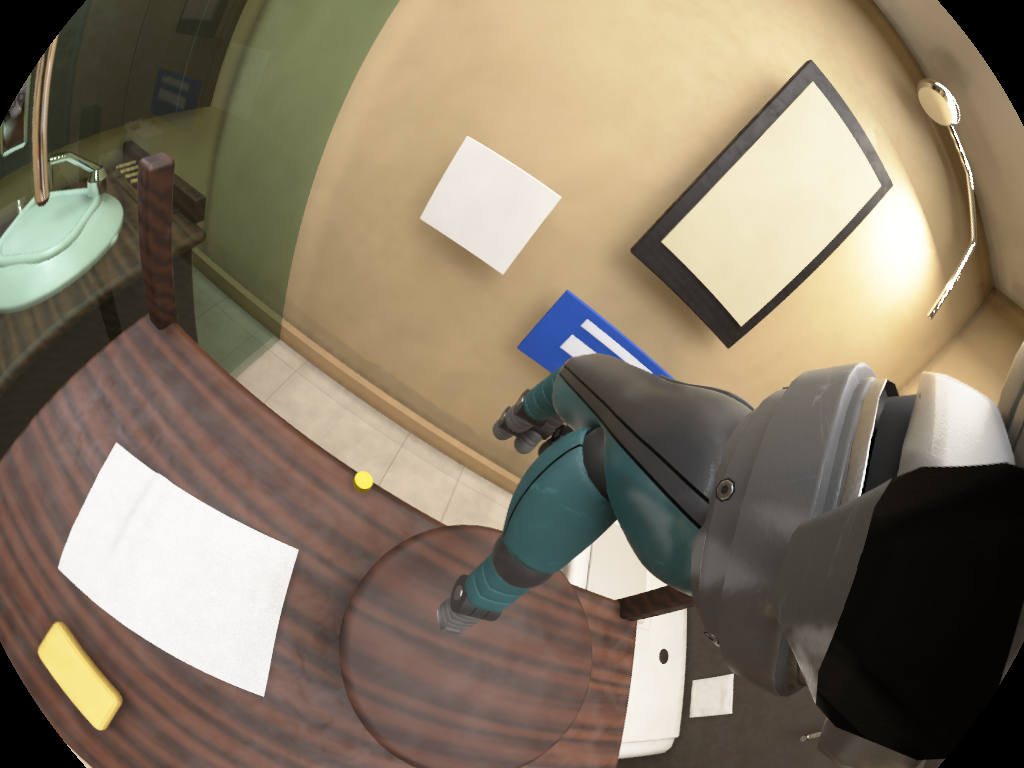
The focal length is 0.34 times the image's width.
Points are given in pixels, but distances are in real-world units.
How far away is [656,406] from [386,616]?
0.298 metres

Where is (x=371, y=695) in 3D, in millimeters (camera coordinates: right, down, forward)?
(-116, 258, 186)

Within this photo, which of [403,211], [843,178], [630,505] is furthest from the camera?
[403,211]

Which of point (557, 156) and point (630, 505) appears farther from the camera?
point (557, 156)

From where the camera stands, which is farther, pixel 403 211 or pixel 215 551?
pixel 403 211

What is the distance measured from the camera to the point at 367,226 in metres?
1.080

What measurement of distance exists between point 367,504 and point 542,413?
0.427m

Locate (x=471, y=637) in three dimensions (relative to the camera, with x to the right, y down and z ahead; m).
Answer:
(-0.039, 0.244, 0.269)

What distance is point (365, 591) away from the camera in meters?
0.248

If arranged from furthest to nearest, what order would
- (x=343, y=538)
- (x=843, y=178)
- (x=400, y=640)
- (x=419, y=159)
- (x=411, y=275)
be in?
1. (x=411, y=275)
2. (x=419, y=159)
3. (x=843, y=178)
4. (x=343, y=538)
5. (x=400, y=640)

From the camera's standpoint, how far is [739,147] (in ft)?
1.901

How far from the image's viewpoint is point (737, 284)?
2.595 feet

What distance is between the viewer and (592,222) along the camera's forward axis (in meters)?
0.927

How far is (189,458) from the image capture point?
1.099 feet

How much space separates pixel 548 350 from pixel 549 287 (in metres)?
0.209

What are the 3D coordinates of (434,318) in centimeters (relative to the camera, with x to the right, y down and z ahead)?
(-29.2, -24.6, 126.3)

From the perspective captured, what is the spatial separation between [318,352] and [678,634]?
2057mm

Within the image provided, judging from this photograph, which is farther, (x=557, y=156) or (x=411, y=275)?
(x=411, y=275)

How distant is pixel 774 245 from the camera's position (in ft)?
2.267

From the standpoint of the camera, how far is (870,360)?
2.831 ft

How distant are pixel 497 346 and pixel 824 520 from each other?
127.0 centimetres

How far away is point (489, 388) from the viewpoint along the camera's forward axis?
1410 mm

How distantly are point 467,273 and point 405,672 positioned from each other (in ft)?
3.613
